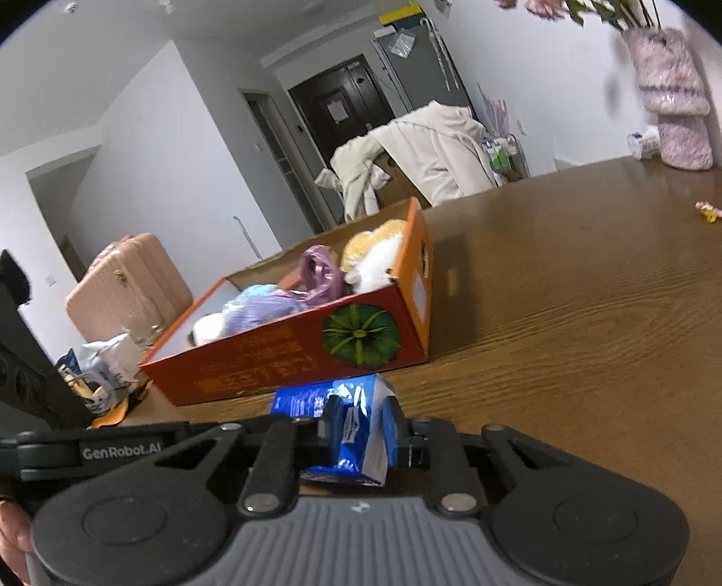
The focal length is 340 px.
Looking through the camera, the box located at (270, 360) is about 0.27 meters away.
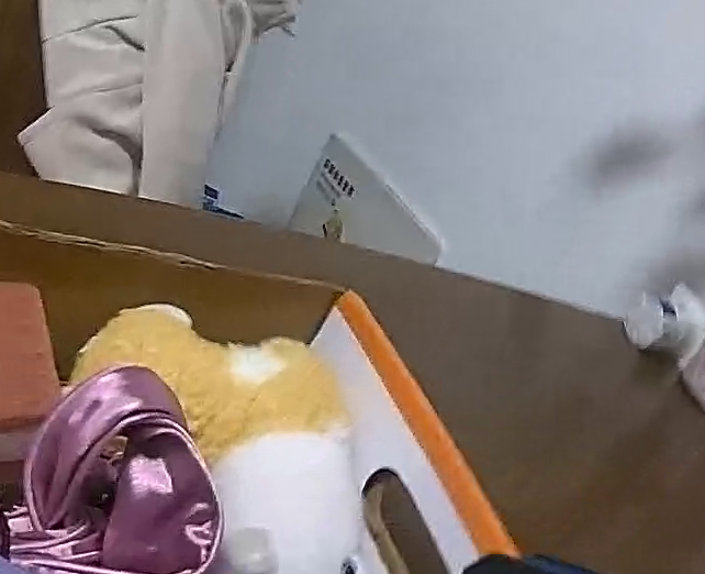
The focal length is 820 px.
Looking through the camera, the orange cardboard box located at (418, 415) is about 0.28 meters away.
